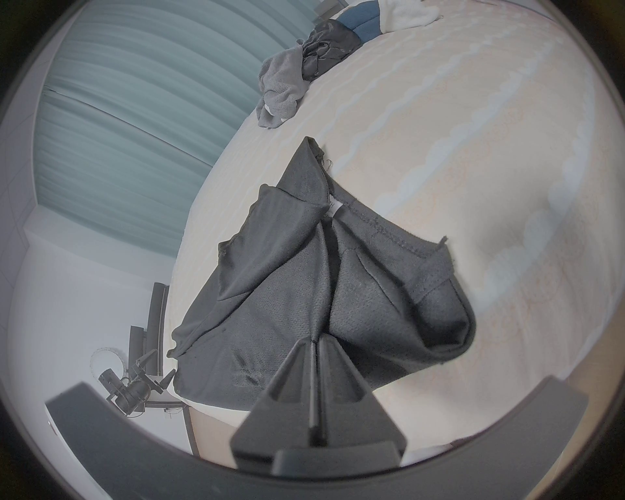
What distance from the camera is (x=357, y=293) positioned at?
0.292 feet

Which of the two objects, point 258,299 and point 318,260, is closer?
point 318,260

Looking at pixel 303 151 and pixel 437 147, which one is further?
pixel 303 151

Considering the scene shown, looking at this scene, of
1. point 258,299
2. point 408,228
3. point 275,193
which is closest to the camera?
point 408,228

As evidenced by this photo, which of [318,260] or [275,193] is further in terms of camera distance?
[275,193]

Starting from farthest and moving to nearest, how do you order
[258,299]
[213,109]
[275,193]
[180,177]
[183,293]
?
[180,177] > [213,109] > [183,293] > [275,193] > [258,299]

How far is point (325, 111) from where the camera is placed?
8.19 inches

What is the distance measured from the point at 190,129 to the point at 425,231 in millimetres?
1809

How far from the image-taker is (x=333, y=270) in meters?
0.109

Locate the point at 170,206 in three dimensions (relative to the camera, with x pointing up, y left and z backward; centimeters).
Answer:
(48.9, 159.3, -151.8)

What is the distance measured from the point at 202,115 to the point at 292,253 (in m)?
1.694

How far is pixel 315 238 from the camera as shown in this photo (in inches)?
5.01

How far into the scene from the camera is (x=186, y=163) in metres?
1.264

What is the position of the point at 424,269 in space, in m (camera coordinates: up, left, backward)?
(-0.010, -0.056, -0.074)

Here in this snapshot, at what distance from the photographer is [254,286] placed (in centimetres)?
16.0

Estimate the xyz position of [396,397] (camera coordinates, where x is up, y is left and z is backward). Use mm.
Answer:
(-76, -44, -64)

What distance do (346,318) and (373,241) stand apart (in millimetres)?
51

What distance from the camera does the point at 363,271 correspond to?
0.093 meters

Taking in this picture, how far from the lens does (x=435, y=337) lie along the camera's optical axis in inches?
2.50

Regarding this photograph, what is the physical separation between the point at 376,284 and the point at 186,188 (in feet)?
6.627

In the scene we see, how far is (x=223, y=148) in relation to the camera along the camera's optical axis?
4.266 feet

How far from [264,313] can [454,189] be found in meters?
0.165

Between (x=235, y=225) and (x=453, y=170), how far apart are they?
309mm
